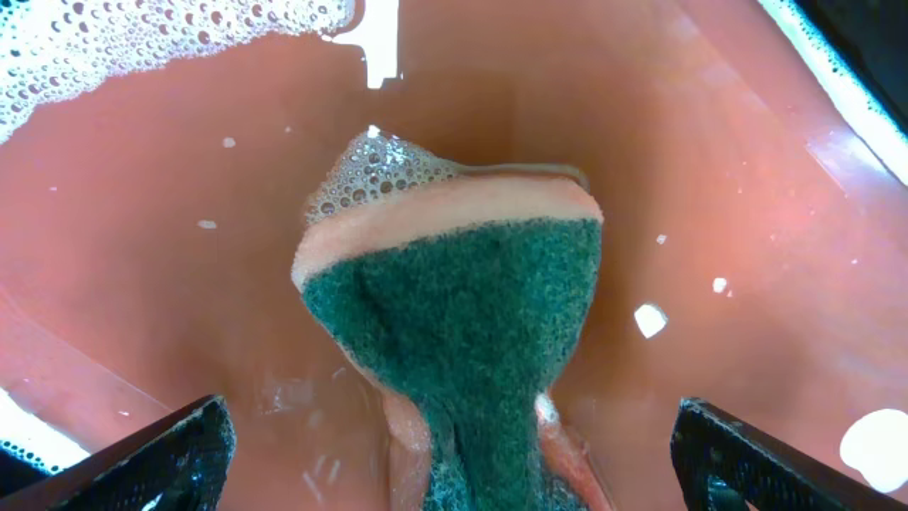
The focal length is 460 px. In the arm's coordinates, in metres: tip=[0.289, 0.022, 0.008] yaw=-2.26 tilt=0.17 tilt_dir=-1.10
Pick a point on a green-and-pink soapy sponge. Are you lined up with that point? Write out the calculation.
Green-and-pink soapy sponge: pixel (461, 312)
Going straight down, the gripper lands at: (448, 422)
Error right in the picture ~ 0.001 m
Error up in the picture ~ 0.030 m
Picture right, in the arm's axes = (cos(yaw), sin(yaw)) = (cos(-2.26), sin(-2.26)) = (-0.636, -0.772)
Picture up, in the arm's axes = (-sin(yaw), cos(yaw)) = (0.772, -0.636)
Move = error right * picture right + error up * picture up = 0.001 * (-0.636, -0.772) + 0.030 * (0.772, -0.636) = (0.023, -0.020) m
Target = tip + move = (0.289, 0.022) + (0.023, -0.020) = (0.312, 0.002) m
Distance to move = sqrt(0.023**2 + (-0.020)**2) = 0.030 m
Lined up (within 0.02 m)? 0.030 >= 0.02, so no
